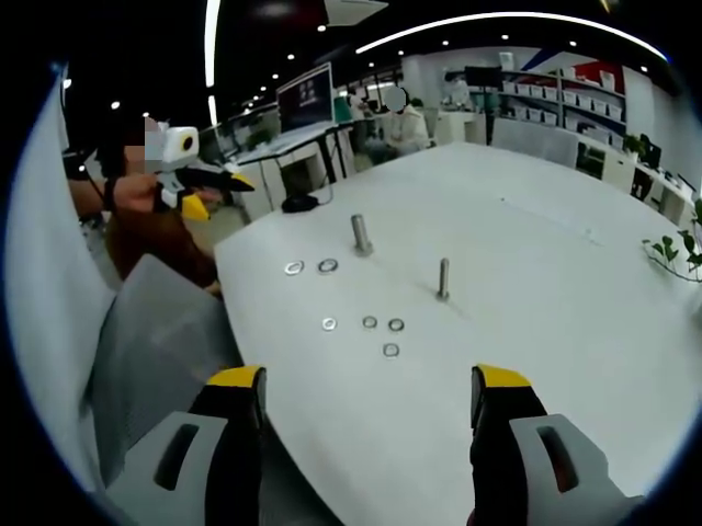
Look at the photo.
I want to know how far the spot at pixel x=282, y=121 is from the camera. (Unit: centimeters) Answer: 83.5 centimeters
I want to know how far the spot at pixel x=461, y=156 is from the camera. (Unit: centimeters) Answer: 78.1 centimeters
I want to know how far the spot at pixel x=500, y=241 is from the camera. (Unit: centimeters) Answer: 34.6 centimeters
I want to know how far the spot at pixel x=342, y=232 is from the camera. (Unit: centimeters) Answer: 46.1 centimeters
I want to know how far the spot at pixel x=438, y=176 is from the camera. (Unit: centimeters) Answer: 61.9 centimeters
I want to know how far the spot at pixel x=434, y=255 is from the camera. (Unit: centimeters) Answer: 35.2 centimeters
